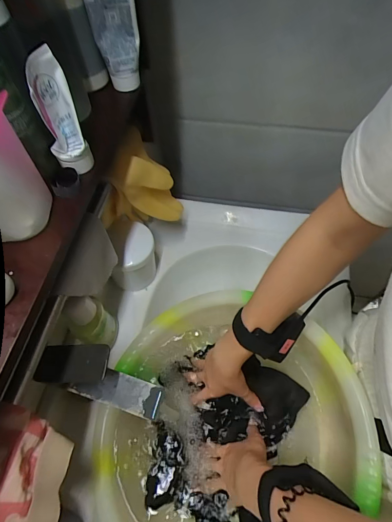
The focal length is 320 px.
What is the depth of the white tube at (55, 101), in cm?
28.8
